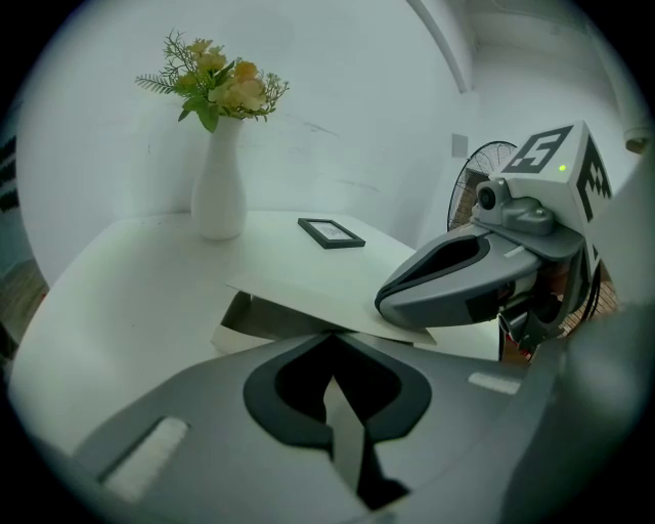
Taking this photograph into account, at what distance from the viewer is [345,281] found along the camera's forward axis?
8.89 inches

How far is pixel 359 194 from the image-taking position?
0.647m

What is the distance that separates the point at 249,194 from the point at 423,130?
102.4 cm

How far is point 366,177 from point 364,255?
0.467 meters

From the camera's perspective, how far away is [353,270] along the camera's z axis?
0.259 meters

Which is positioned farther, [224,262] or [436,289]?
[224,262]

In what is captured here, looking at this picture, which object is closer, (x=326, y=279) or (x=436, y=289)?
(x=436, y=289)

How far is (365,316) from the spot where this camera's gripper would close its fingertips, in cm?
2.3

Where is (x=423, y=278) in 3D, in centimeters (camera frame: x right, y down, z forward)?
(6.2, 1.3, 9.3)

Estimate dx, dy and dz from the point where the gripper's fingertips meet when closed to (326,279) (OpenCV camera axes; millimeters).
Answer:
(-11, -25, 109)

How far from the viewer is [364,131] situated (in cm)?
49.1

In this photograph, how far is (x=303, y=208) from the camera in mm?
518

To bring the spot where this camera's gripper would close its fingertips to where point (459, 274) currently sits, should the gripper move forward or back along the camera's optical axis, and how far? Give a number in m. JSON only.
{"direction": "back", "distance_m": 0.035}

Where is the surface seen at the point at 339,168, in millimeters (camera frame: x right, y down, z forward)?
(37, -337, 519)

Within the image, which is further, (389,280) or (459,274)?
(389,280)

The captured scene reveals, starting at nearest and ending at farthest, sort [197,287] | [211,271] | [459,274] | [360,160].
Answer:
1. [459,274]
2. [197,287]
3. [211,271]
4. [360,160]

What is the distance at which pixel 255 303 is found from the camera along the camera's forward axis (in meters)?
0.149

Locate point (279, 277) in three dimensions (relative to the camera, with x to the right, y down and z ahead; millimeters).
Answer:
(-65, 24, 197)

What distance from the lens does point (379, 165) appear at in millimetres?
622

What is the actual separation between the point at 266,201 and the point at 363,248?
317mm

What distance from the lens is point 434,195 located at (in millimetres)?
1190

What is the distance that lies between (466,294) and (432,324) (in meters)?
0.029

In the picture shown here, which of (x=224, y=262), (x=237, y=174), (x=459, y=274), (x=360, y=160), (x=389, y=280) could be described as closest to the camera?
(x=459, y=274)

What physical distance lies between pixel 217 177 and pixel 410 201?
1.099 m

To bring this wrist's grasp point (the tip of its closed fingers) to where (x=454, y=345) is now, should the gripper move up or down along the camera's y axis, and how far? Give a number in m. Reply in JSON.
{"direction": "down", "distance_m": 0.074}

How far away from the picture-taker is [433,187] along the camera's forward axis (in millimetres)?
1100

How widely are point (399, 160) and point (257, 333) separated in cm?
92.2
